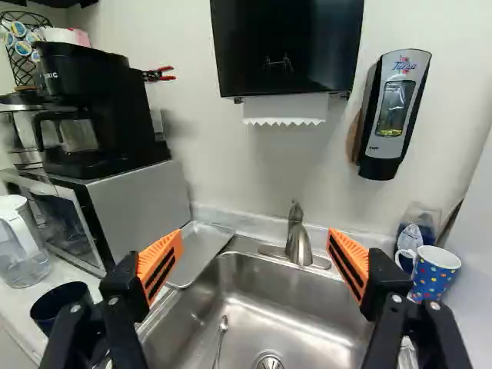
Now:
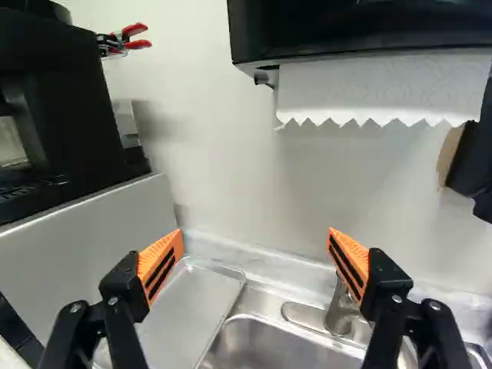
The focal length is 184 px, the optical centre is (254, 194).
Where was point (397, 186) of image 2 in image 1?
[325, 163]
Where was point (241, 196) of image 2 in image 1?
[232, 175]
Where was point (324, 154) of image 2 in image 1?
[282, 144]
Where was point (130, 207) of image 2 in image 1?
[160, 178]
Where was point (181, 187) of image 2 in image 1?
[190, 171]
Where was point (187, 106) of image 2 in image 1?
[196, 114]
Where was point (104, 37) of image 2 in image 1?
[146, 73]
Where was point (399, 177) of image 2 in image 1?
[326, 157]
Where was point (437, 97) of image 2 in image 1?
[308, 112]
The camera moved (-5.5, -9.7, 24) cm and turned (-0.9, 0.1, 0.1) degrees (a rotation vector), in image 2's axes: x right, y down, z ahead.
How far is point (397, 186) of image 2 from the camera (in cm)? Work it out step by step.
In image 1: (325, 163)
Lens distortion: small
Without the rotation = (325, 163) rotated by (0.9, -0.1, -0.1) degrees = (325, 160)
Parallax in x = 325 - 397 = -72 px
Pixels from centre = 325 - 254 = 71 px
Depth = (focal length * move right - pixels from centre * move ahead) / parallax = (184 * (-5.5) - 71 * 24) / (-72) = (-1012 - 1704) / (-72) = -2716 / (-72) = 37.7 cm
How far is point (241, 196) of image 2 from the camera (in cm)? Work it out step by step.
In image 1: (232, 175)
Lens distortion: small
Without the rotation = (232, 175) rotated by (0.9, -0.1, -0.1) degrees = (232, 172)
Parallax in y = 172 - 196 = -24 px
Pixels from centre = 172 - 194 = -22 px
Depth = (focal length * move down - pixels from centre * move ahead) / parallax = (184 * (-9.7) - (-22) * 24) / (-24) = (-1784.8 - (-528)) / (-24) = -1256.8 / (-24) = 52.4 cm
